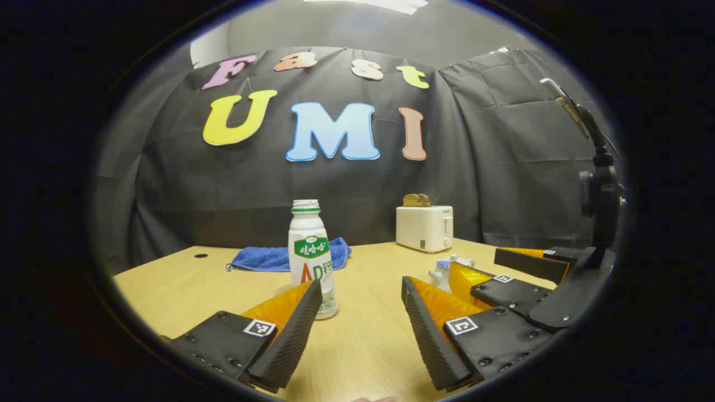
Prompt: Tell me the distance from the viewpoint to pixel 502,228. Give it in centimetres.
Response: 61.9 centimetres

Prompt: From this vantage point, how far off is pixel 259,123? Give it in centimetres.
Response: 61.5 centimetres

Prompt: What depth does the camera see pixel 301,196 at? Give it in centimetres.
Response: 66.0 centimetres

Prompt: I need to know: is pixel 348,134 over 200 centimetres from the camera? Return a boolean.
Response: false

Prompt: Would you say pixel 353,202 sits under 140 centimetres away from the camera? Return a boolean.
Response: true

